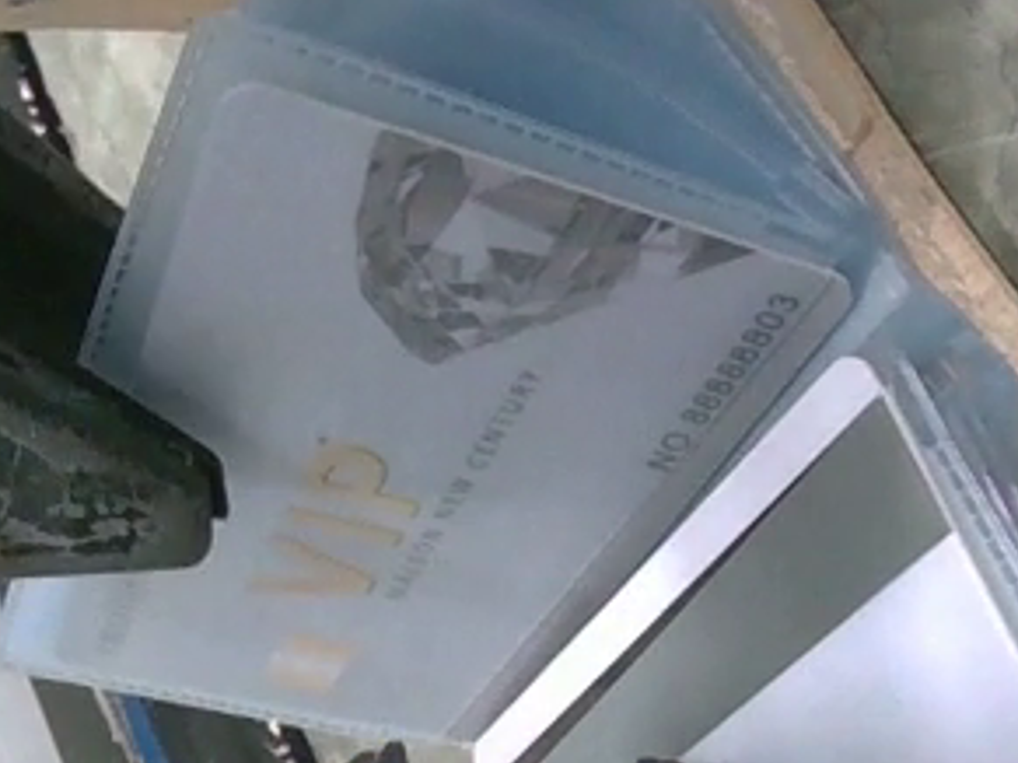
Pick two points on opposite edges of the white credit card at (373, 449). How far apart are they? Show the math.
True size ≈ 5.5 cm
Edges: (87, 355), (655, 542)
Apparent size = sqrt((655 - 87)^2 + (542 - 355)^2) = 598 px
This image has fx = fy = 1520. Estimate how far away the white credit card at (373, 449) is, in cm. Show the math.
Depth = focal length * true size / apparent size = 1520 * 5.5 / 598 = 14.0 cm
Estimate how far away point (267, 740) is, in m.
0.272
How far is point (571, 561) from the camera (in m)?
0.151
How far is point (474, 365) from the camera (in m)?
0.129
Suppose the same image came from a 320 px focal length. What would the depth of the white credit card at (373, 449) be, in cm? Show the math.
Depth = focal length * true size / apparent size = 320 * 5.5 / 598 = 2.9 cm
